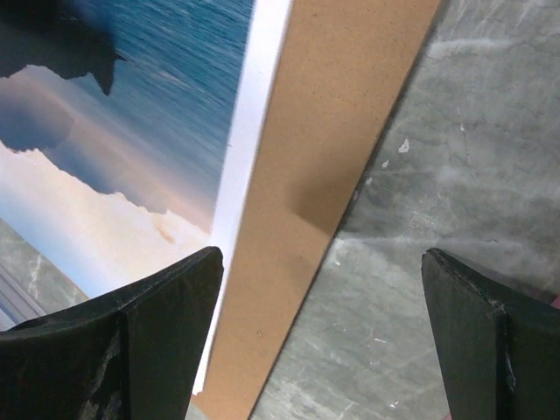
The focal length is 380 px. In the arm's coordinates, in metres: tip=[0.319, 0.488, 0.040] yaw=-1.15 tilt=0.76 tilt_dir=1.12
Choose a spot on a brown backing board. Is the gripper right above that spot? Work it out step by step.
Brown backing board: pixel (353, 39)
Going straight down, the gripper lands at: (350, 237)
Offset right in the image: about 0.002 m
Offset up in the image: about 0.079 m
Image right, in the arm's axes = (cos(yaw), sin(yaw)) = (cos(-1.15), sin(-1.15)) = (0.408, -0.913)
Image up, in the arm's axes = (-sin(yaw), cos(yaw)) = (0.913, 0.408)
Move = offset right * image right + offset up * image up = 0.002 * (0.408, -0.913) + 0.079 * (0.913, 0.408) = (0.073, 0.030) m
Target = tip + move = (0.319, 0.488) + (0.073, 0.030) = (0.392, 0.518) m
Distance to move = sqrt(0.073^2 + 0.030^2) = 0.079 m
Lined up (within 0.02 m)? 0.079 >= 0.02, so no
